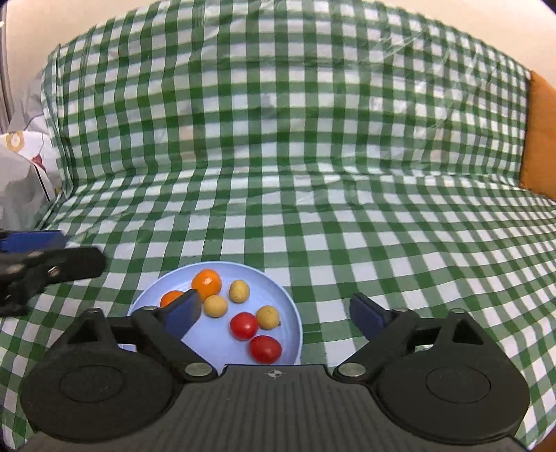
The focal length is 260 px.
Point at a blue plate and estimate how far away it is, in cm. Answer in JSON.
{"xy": [294, 315], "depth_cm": 27.6}
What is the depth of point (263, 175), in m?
0.54
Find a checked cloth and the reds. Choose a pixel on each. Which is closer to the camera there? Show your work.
Checked cloth: at (313, 174), depth ~ 54.1 cm
Reds: at (244, 325), depth ~ 26.4 cm
Depths: 26.4 < 54.1
Closer to the camera: reds
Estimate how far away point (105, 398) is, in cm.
3.9
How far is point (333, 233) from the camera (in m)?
0.41
